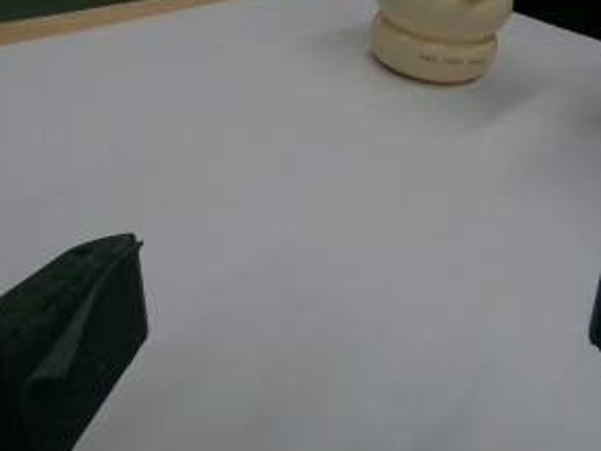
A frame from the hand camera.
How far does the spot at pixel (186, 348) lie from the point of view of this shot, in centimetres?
Approximately 17.0 cm.
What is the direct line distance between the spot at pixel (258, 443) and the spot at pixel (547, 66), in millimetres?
Close to 402 mm.
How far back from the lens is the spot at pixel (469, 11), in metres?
Somewhere near 0.306 m.
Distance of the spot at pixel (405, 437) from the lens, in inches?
Its depth is about 6.0 in.
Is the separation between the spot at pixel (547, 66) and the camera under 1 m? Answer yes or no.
Yes.
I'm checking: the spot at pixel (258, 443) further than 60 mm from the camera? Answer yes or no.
Yes.
